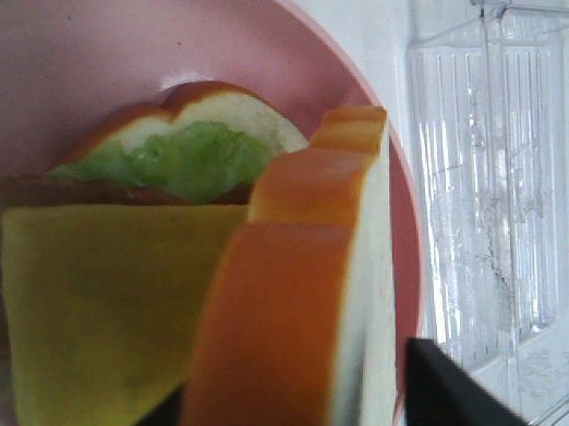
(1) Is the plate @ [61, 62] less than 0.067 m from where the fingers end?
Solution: Nope.
